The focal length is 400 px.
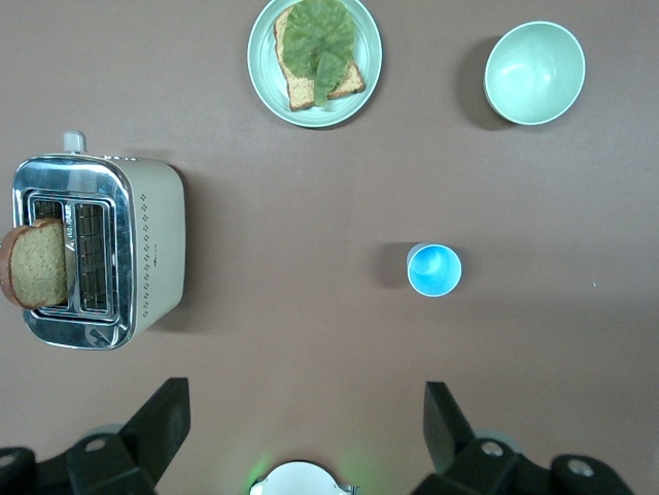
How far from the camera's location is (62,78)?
2.077 feet

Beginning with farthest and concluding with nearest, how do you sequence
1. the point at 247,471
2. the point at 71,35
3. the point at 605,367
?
the point at 247,471, the point at 605,367, the point at 71,35

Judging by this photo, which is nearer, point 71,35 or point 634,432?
point 71,35

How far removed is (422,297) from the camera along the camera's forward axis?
67.1 cm

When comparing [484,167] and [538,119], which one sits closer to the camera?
[538,119]

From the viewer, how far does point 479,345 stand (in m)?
0.68

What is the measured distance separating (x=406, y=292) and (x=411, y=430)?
0.26 meters

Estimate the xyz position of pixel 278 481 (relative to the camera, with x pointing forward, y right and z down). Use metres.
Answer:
(0.709, -0.097, 0.410)

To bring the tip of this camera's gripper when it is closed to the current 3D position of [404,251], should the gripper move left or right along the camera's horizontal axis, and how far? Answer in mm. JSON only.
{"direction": "right", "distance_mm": 128}

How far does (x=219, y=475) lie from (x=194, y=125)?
2.099ft

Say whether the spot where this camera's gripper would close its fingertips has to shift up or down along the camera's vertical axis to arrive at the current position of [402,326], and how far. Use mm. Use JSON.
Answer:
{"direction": "down", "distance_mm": 65}

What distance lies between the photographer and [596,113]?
0.60 meters

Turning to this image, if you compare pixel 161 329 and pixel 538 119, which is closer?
pixel 538 119

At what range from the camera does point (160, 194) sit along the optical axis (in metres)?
0.56

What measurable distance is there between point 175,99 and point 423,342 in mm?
572

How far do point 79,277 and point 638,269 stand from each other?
32.94 inches

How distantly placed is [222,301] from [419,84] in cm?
47.8

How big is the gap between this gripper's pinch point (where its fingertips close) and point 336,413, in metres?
0.60

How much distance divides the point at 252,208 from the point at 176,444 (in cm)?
54.0

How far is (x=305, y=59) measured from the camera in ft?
1.92

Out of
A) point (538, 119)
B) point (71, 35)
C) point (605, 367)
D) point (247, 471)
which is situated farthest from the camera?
point (247, 471)

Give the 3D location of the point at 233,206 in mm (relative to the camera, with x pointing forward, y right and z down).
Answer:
(658, -164, -74)

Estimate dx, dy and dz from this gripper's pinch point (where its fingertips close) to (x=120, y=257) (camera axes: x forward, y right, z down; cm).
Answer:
(33.5, -25.6, -5.6)

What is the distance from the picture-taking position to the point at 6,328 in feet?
2.35

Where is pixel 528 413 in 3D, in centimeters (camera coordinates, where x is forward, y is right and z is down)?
(70.0, 34.7, 28.4)

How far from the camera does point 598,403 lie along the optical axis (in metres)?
0.69

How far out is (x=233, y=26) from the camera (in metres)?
0.61
